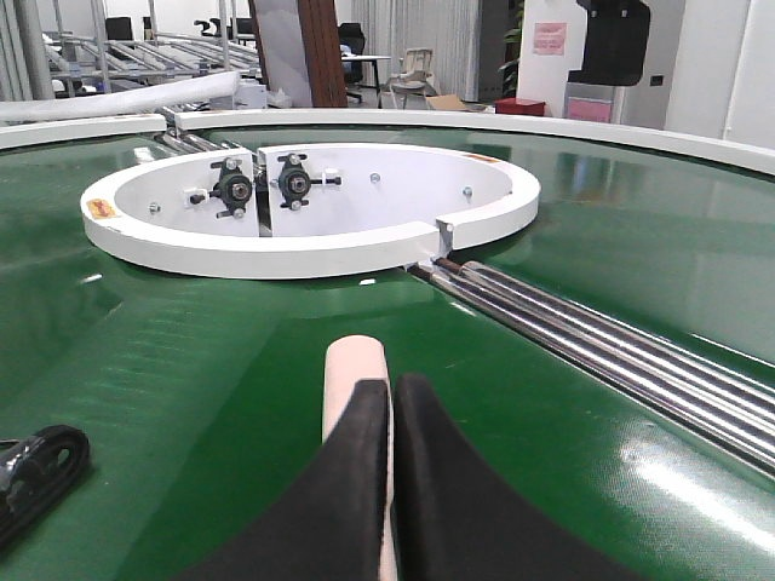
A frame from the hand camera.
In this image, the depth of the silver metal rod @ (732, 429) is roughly 0.40m.
